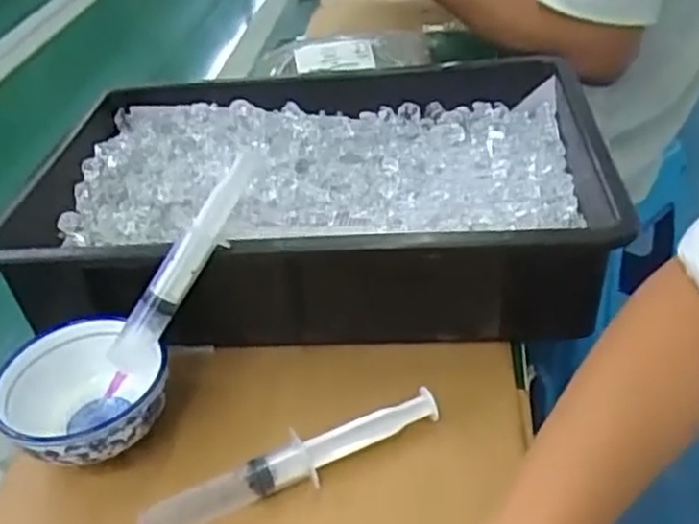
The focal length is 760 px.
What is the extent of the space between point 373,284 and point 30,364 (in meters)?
0.217

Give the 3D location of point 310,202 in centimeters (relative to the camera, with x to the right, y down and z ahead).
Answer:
(-3.3, -5.0, 63.6)

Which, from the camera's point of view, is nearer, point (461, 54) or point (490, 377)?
point (490, 377)

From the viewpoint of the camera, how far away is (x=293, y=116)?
67.8 cm

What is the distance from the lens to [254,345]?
1.711ft

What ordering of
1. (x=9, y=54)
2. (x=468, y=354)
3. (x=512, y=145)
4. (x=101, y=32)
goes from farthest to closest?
(x=101, y=32)
(x=9, y=54)
(x=512, y=145)
(x=468, y=354)

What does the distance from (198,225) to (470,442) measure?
0.201 m

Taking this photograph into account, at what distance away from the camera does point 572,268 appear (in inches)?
17.70

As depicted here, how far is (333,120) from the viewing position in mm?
679

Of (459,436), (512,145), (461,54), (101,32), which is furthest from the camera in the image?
(101,32)

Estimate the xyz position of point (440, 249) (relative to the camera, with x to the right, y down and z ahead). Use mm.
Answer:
(53, -8, 445)

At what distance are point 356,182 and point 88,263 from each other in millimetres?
249

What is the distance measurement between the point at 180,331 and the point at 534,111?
34.1 centimetres

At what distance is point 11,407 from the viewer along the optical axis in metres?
0.457

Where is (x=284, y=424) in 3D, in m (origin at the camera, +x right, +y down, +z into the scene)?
(-0.041, 0.102, 0.474)

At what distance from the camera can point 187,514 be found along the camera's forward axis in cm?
39.9

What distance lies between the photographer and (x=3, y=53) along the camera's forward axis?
1176 mm

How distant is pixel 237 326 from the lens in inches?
20.19

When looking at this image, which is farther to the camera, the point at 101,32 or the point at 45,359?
the point at 101,32

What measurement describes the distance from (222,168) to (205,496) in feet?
1.048

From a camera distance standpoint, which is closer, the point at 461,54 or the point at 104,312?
the point at 104,312

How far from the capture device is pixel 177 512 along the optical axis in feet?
1.306

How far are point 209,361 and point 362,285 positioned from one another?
12.3 cm
